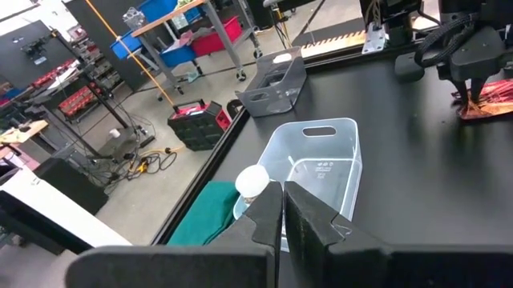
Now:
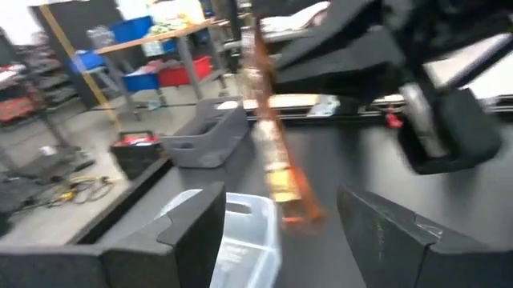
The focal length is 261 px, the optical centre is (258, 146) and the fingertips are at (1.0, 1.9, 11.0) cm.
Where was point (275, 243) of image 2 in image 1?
[359, 154]
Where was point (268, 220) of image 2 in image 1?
[352, 137]
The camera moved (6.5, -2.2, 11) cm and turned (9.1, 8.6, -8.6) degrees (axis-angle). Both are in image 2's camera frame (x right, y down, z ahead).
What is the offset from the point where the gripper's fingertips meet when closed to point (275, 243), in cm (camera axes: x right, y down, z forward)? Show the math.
Same point in image 1: (359, 154)
Lens distortion: small
Corrected for the turn = (359, 154) rotated by (-9.1, -8.6, 8.6) degrees = (313, 207)
Shift in x = 313 - 275 = 38 px
Pixels from centre = 313 - 258 = 55 px
Depth = (focal length * move right - pixels from centre * move ahead) / shift = (261 * 6.5 - 55 * 11) / 38 = (1696.5 - 605) / 38 = 1091.5 / 38 = 28.7 cm
Right of the camera ≈ 1.8 cm
Down from the camera ≈ 10.8 cm
From the fingertips = (right, down, depth) - fingertips = (1.8, 10.8, 28.7) - (1.0, 1.9, 11.0) = (0.8, 8.9, 17.7) cm
Would closing now pinch that exact spot? no
